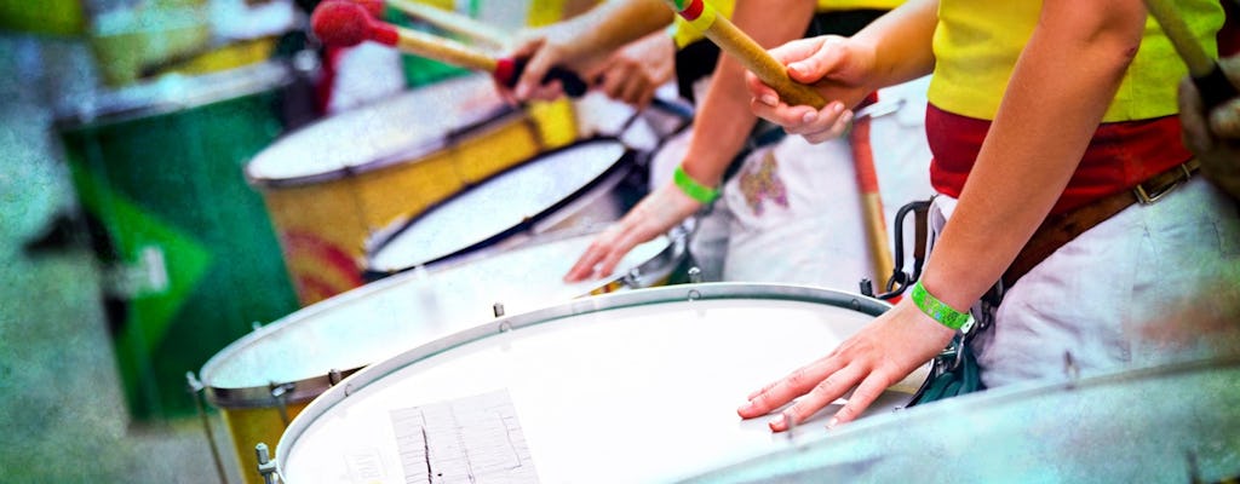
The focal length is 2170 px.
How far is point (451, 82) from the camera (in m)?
2.575
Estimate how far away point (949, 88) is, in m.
1.785
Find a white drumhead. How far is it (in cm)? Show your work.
Position in the image: (409, 312)
Opposite edges: (201, 375), (666, 237)
Span in pixels = sqrt((666 - 201)^2 + (375 - 237)^2) = 485 px
Actual span ≈ 50.6 cm
Distance = focal length * actual span / span in pixels = 2170 * 50.6 / 485 = 226.4 cm
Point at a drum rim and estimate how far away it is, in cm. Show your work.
Position in the image: (554, 317)
Opposite edges: (280, 436), (885, 303)
Span in pixels = sqrt((885 - 280)^2 + (436 - 303)^2) = 619 px
Actual span ≈ 56.1 cm
Distance = focal length * actual span / span in pixels = 2170 * 56.1 / 619 = 196.7 cm
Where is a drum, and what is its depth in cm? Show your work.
Position in the image: (395, 168)
Opposite edges: (275, 220), (625, 109)
Span in pixels = sqrt((625 - 275)^2 + (220 - 109)^2) = 367 px
Actual span ≈ 42.6 cm
Distance = focal length * actual span / span in pixels = 2170 * 42.6 / 367 = 251.9 cm
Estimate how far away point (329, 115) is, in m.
2.561
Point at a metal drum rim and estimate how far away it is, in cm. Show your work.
Position in the image: (362, 292)
Opposite edges: (199, 374), (685, 236)
Span in pixels = sqrt((685 - 199)^2 + (374 - 236)^2) = 505 px
Actual span ≈ 50.5 cm
Distance = focal length * actual span / span in pixels = 2170 * 50.5 / 505 = 217.0 cm
